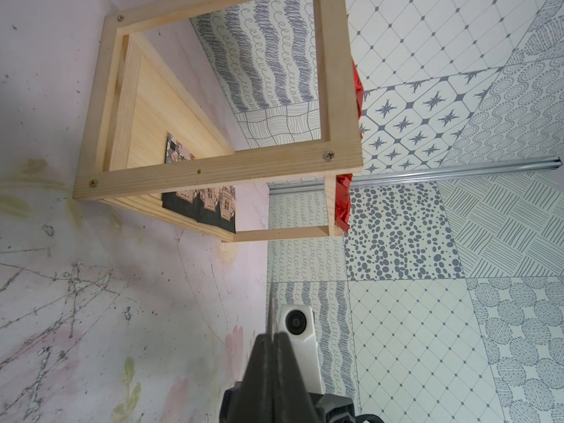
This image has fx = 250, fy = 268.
**Question:** Checking: how far is the spot at (313, 240) from my camera right now? A rough figure will do.
**Answer:** Close to 92 cm.

**Question:** For my depth test, please say which of the spot at (53, 106) and the spot at (4, 251) is the farther object.
**Answer:** The spot at (53, 106).

**Question:** What's the z-distance of the spot at (341, 125) from the camera? A rough figure will do.
**Answer:** Roughly 17 cm from the viewpoint.

**Question:** Camera-to-spot at (293, 268) range? A rough figure will do.
**Answer:** It's roughly 89 cm from the lens.

**Question:** What distance is the spot at (251, 269) from the camera at? A rough figure will do.
**Answer:** Depth: 66 cm.

**Question:** Work out how far the spot at (480, 36) is from the camera's viewpoint. A rough figure will do.
**Answer:** It's about 49 cm away.

